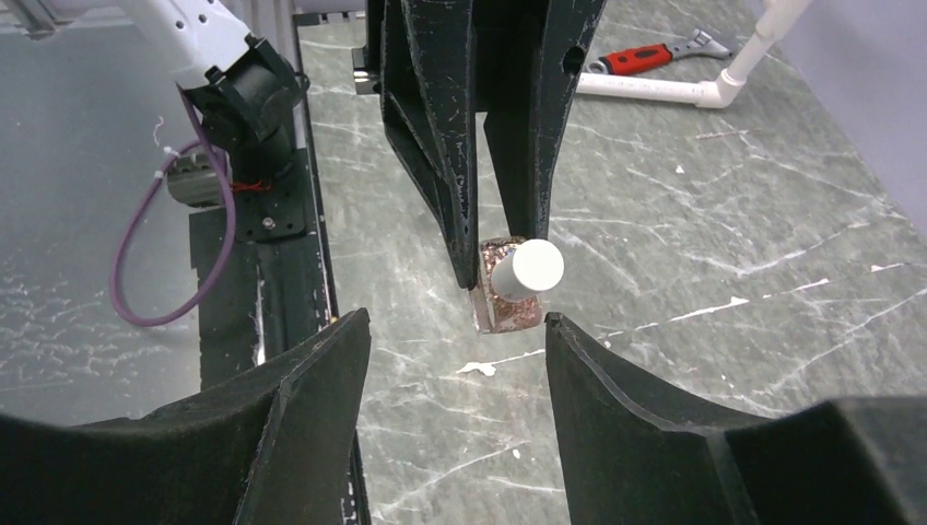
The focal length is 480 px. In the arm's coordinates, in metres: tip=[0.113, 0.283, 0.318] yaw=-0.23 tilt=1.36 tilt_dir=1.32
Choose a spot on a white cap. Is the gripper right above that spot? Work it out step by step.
White cap: at (529, 270)
Where the gripper would land: (435, 444)
Offset right in the picture ≈ 0.021 m
Offset up in the picture ≈ 0.009 m
Picture right, in the arm's axes = (cos(yaw), sin(yaw)) = (cos(-0.23), sin(-0.23)) = (0.974, -0.228)
Picture up, in the arm's axes = (-sin(yaw), cos(yaw)) = (0.228, 0.974)
Move = offset right * picture right + offset up * picture up = 0.021 * (0.974, -0.228) + 0.009 * (0.228, 0.974) = (0.023, 0.004) m
Goal = tip + move = (0.113, 0.283) + (0.023, 0.004) = (0.136, 0.287) m
Distance to move = sqrt(0.023^2 + 0.004^2) = 0.023 m
Lined up (within 0.02 m)? 0.023 >= 0.02, so no
